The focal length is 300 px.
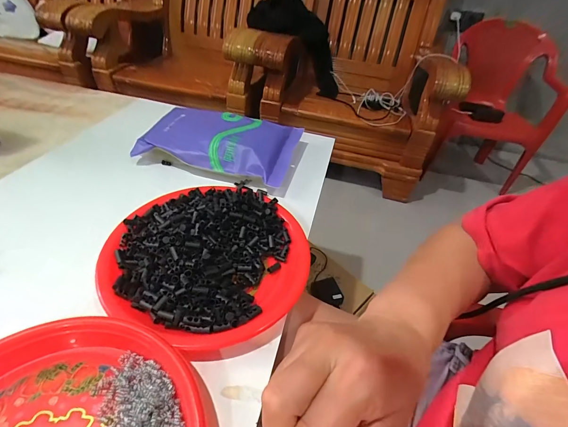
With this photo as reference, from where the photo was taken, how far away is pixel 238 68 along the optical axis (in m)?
1.153

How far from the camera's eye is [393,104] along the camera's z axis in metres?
1.318

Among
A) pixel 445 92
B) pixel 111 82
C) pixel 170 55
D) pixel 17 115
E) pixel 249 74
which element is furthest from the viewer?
pixel 170 55

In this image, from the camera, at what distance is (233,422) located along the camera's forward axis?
0.906ft

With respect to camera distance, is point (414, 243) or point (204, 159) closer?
point (204, 159)

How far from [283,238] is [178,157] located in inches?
10.02

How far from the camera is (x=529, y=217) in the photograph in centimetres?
25.0

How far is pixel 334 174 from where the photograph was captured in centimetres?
140.6

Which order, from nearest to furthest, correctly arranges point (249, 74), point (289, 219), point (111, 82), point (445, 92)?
point (289, 219), point (445, 92), point (249, 74), point (111, 82)

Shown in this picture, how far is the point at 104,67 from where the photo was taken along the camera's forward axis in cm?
125.7

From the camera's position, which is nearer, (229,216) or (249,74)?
(229,216)

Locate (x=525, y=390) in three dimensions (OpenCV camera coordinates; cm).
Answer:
(15.0, 11.0, 18.5)

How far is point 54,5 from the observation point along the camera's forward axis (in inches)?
42.54

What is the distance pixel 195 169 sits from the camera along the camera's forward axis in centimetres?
54.0

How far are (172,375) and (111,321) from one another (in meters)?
0.085

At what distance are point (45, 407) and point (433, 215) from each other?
5.380ft

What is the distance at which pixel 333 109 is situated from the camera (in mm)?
1293

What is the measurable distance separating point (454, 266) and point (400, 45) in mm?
1627

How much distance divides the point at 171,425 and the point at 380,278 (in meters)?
1.526

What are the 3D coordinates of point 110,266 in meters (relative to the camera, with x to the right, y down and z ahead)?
(-0.210, 0.064, 0.359)

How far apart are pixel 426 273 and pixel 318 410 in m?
0.174

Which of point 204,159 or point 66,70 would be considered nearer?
point 204,159

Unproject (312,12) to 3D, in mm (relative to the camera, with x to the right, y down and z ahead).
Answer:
(132, -930, 1374)
